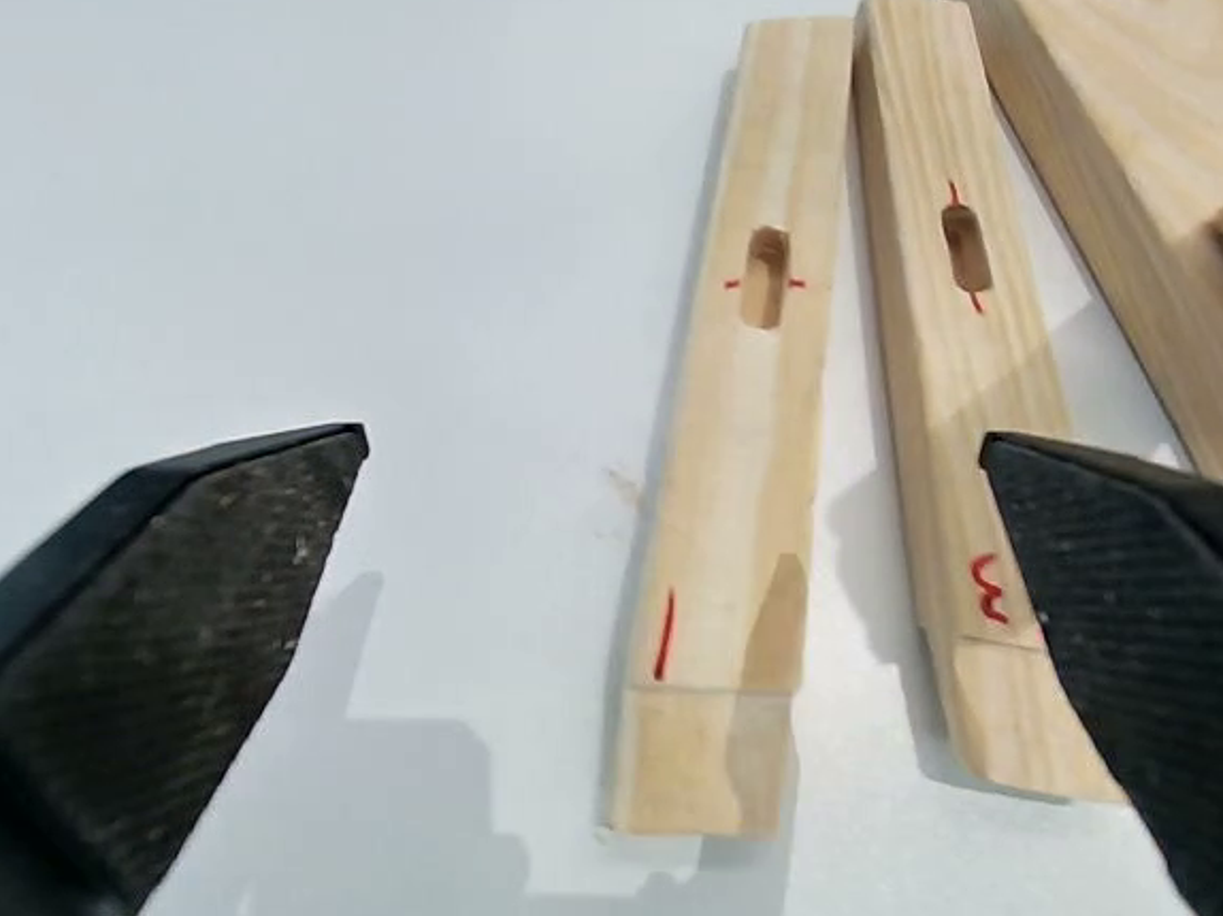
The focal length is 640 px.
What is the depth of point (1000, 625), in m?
0.135
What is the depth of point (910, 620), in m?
0.157
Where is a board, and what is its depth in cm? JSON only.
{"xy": [712, 678], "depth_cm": 13.2}
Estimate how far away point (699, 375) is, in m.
0.163
